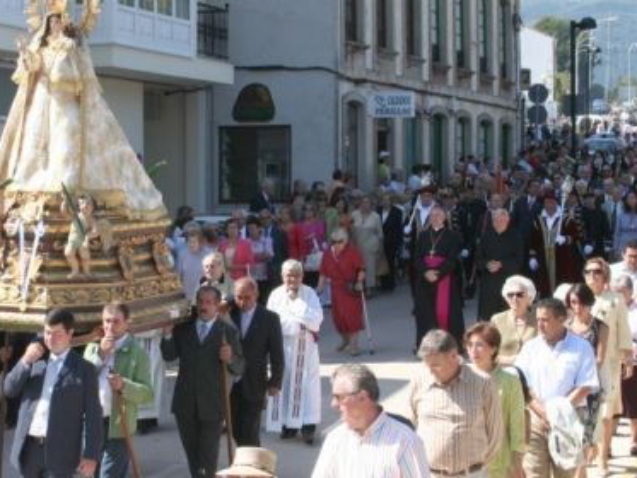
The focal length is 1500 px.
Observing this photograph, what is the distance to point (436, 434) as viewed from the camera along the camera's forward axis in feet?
25.2

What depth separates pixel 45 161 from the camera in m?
11.5

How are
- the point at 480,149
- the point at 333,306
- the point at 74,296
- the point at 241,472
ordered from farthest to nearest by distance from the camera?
the point at 480,149, the point at 333,306, the point at 74,296, the point at 241,472

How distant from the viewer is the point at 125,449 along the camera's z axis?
962 centimetres

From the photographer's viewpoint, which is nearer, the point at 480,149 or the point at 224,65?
the point at 224,65

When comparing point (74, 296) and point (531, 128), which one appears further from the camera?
point (531, 128)

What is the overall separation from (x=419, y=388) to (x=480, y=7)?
3774cm

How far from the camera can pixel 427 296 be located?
17.0 m

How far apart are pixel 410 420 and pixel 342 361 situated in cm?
1015

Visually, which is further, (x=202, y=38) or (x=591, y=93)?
(x=591, y=93)

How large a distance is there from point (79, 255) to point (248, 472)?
568cm

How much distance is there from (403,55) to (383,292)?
1297 centimetres

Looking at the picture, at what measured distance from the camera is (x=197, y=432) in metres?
10.6

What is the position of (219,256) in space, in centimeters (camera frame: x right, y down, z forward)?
(-85, 15, 1285)

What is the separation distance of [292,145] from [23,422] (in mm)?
23580

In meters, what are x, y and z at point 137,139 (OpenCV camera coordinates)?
(-3.45, -1.91, 28.47)

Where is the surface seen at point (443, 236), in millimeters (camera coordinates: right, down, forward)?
(1378, -27, 16759)

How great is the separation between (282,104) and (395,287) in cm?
762

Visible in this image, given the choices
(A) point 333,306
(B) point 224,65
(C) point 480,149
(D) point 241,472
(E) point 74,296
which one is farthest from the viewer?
(C) point 480,149

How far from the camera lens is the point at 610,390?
11329 millimetres

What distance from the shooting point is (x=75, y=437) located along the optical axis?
345 inches

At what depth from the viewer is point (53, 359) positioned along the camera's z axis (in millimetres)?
8928

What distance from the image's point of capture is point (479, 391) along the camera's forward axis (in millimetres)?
7737
